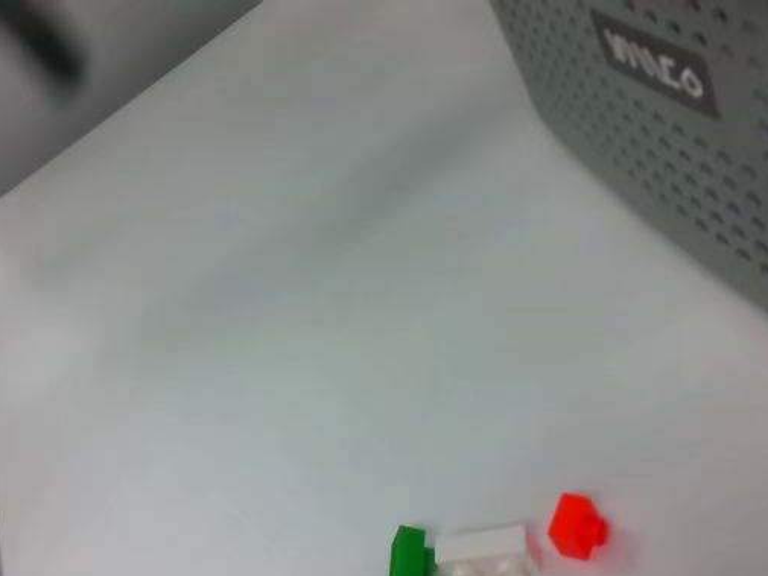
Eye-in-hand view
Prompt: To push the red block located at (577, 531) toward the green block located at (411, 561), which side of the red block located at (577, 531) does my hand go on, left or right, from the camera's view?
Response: Right

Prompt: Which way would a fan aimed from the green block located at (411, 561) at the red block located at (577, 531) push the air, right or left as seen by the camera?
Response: Right

